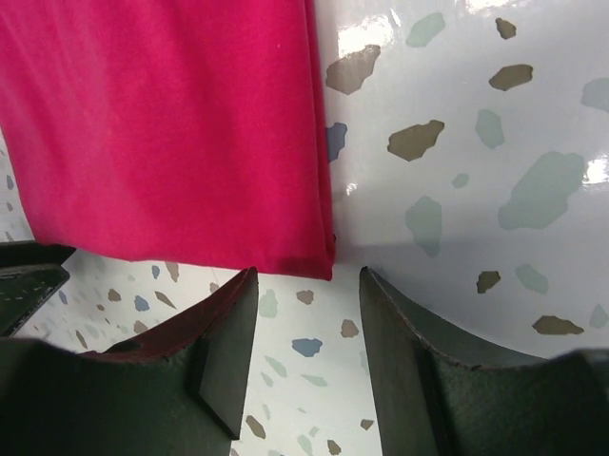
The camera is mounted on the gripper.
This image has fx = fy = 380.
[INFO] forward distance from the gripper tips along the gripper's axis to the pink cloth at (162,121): 43 millimeters
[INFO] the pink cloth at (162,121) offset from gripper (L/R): Left: 56 millimeters
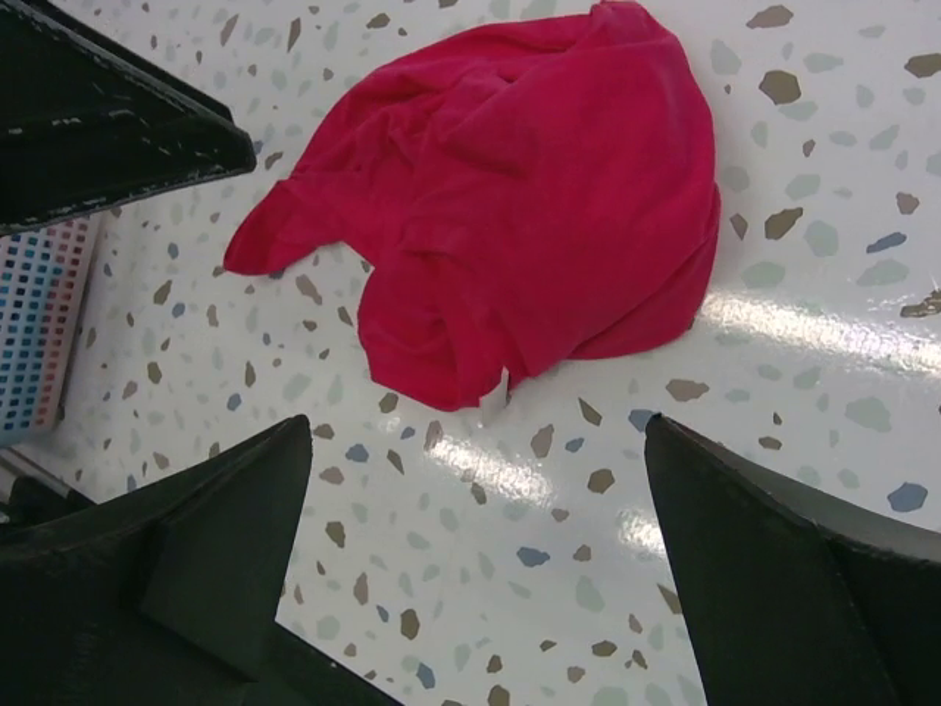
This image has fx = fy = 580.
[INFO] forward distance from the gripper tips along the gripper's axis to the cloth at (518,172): 169 millimeters
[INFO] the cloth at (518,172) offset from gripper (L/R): Right: 19 millimeters
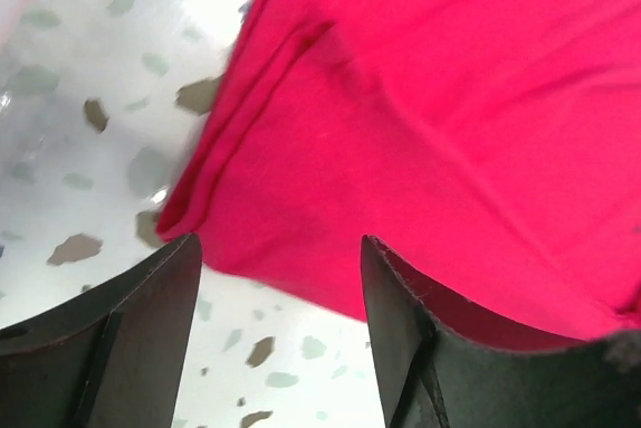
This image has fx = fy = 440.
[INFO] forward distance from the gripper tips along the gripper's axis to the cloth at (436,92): 109 millimeters
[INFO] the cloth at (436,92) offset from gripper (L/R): Right: 81 millimeters
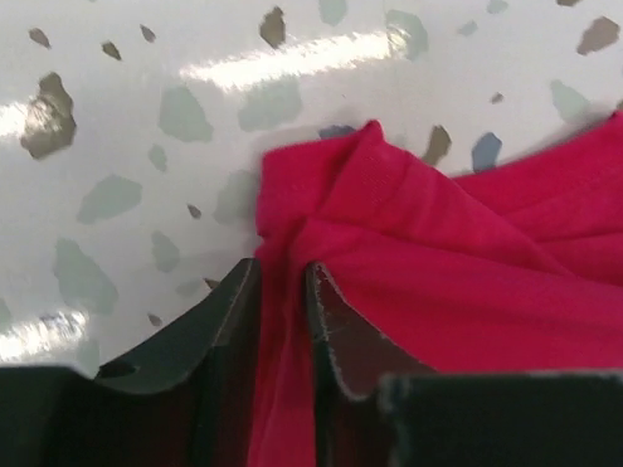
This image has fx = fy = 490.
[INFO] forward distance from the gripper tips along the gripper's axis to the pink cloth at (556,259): 19 millimeters
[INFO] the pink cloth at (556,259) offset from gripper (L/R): Right: 100 millimeters
